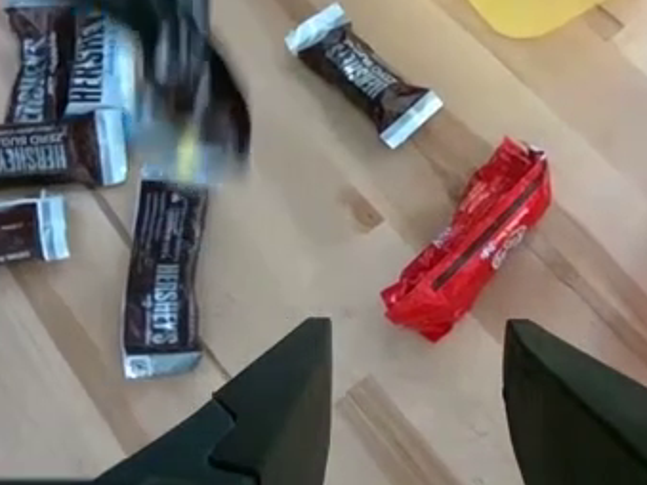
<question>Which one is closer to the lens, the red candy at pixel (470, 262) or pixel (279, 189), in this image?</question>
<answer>red candy at pixel (470, 262)</answer>
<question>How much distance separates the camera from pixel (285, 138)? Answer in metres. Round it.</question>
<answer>0.27</answer>
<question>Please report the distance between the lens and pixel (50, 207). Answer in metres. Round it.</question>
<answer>0.26</answer>
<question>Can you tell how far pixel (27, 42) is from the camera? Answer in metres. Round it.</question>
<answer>0.29</answer>
